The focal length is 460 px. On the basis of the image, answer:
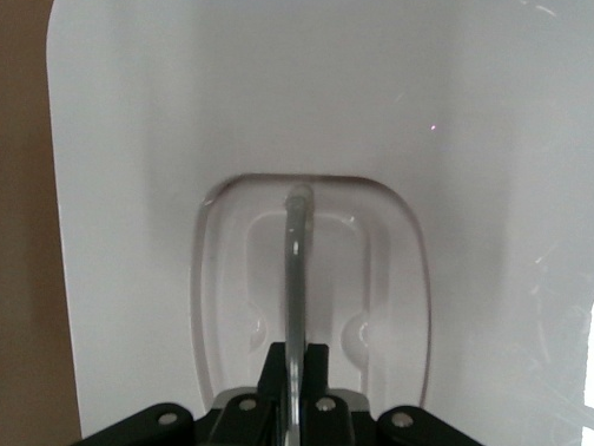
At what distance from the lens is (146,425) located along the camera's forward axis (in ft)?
0.366

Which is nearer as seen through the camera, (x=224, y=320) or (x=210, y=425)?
(x=210, y=425)

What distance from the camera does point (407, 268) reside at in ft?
0.633

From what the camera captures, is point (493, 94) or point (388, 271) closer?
point (493, 94)

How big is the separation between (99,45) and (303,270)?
133mm

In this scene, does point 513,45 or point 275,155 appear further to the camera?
point 275,155

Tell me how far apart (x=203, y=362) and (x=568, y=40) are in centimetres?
20.6

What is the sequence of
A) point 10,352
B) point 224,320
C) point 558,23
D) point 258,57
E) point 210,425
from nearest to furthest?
point 210,425, point 558,23, point 258,57, point 224,320, point 10,352

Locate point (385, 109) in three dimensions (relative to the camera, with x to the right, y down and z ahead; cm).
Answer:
(3.6, -4.6, 18.2)

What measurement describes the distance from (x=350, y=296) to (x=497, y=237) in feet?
0.218

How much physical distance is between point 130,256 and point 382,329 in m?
0.122

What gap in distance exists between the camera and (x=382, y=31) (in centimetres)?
17.6

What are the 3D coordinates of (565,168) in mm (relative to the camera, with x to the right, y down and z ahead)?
(103, -21, 167)

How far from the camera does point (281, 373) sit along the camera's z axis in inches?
5.61

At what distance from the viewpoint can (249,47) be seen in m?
0.191

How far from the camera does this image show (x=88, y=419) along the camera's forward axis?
23.1 cm

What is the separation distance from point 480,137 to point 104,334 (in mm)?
194

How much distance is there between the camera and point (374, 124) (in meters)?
0.184

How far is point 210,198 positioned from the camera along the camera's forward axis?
20.9 cm

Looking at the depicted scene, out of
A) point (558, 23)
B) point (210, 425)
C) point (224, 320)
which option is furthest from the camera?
point (224, 320)

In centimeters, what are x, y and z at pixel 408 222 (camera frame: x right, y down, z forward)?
(4.7, 0.0, 19.1)

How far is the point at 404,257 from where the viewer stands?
0.633 ft
